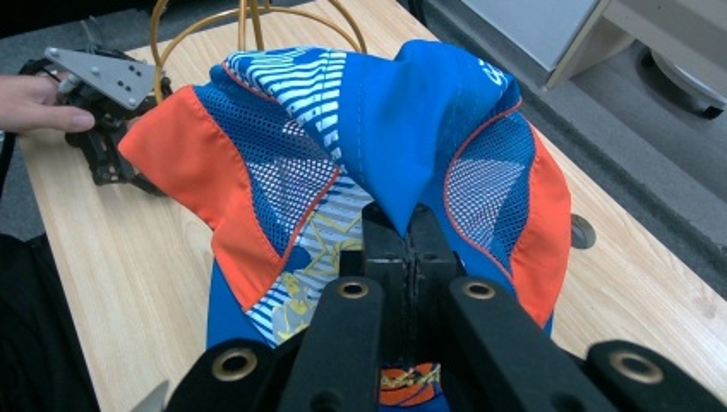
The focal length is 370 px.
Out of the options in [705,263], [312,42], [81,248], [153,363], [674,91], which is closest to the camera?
[153,363]

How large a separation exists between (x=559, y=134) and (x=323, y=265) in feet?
4.907

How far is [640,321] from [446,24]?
1.599m

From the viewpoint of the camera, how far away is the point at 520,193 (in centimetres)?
13.8

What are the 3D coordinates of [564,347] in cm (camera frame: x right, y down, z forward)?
(20.6, 14.5, 37.8)

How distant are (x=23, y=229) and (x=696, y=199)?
2.152 m

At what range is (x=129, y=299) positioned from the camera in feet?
1.172

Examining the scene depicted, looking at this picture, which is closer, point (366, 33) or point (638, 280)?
point (638, 280)

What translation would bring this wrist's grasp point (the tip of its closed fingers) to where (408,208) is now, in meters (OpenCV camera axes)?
(0.003, -0.006, -0.016)

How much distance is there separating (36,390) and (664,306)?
0.644m

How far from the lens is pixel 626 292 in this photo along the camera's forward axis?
1.372 ft

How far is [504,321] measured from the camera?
61 millimetres

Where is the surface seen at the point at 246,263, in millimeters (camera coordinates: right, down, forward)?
(-44, 22, 140)

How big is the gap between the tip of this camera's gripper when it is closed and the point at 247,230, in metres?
0.057

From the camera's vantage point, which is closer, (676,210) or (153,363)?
(153,363)

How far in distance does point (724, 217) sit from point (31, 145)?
182.7 cm

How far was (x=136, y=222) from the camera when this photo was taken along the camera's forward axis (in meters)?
0.399

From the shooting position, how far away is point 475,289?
0.073 meters

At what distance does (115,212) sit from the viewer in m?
0.403

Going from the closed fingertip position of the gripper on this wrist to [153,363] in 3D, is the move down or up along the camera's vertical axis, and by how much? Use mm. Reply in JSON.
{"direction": "down", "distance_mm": 134}

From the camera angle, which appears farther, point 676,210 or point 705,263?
point 676,210

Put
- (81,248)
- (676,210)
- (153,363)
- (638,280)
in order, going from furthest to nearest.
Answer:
(676,210) > (638,280) > (81,248) > (153,363)

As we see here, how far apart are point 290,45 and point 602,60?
65.16 inches

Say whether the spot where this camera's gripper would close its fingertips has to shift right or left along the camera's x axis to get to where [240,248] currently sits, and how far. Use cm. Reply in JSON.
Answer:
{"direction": "left", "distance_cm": 5.4}

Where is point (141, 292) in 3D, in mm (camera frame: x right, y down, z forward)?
(-216, 85, 362)

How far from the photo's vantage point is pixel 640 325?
40.0 centimetres

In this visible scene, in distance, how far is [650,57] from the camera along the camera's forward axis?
1.712 meters
